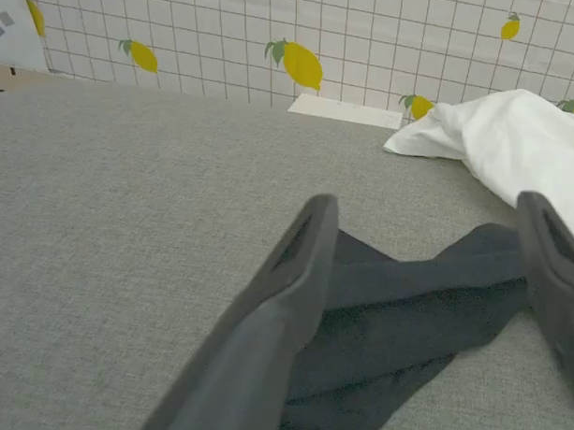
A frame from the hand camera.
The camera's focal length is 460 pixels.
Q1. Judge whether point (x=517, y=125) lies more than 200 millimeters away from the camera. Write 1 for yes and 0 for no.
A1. 1

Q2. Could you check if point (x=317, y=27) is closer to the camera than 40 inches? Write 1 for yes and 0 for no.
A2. 1

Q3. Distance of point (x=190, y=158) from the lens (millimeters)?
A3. 363 millimeters

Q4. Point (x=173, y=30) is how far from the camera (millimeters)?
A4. 974 millimeters

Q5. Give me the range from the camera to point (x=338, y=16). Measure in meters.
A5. 0.84 meters

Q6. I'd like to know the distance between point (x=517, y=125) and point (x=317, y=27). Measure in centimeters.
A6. 64 centimeters

